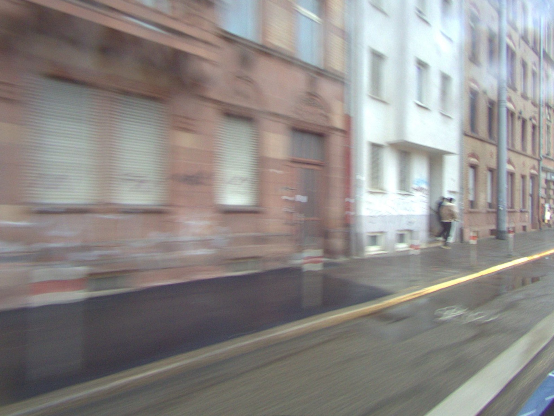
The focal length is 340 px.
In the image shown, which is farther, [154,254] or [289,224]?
[289,224]

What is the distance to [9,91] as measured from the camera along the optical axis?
4.85 meters

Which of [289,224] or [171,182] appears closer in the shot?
[171,182]

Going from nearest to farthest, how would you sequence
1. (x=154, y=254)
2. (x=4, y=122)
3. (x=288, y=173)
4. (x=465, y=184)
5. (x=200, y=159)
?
(x=4, y=122) < (x=154, y=254) < (x=200, y=159) < (x=288, y=173) < (x=465, y=184)

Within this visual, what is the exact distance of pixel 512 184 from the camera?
18481mm

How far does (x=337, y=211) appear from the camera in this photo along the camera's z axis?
9380 mm

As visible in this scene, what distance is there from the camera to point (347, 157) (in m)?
9.62

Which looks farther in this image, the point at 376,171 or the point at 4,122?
the point at 376,171

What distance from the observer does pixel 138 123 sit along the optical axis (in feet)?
20.6

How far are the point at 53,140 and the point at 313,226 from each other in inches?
240

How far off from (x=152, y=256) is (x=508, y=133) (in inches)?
780

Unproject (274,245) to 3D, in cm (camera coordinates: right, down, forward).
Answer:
(-6, 82, 787)

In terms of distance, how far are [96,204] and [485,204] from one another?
54.3ft

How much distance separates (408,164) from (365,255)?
156 inches

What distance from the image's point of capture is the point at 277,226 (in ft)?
26.4

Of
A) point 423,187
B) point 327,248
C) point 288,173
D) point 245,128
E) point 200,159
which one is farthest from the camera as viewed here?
point 423,187

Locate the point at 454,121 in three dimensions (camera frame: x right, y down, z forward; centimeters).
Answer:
(653, -304, 1245)

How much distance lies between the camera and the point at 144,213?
20.3ft

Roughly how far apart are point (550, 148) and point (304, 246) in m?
24.7

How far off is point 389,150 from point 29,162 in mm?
9353

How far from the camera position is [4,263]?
190 inches

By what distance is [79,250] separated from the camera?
216 inches

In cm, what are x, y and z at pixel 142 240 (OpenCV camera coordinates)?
(-238, 54, 612)
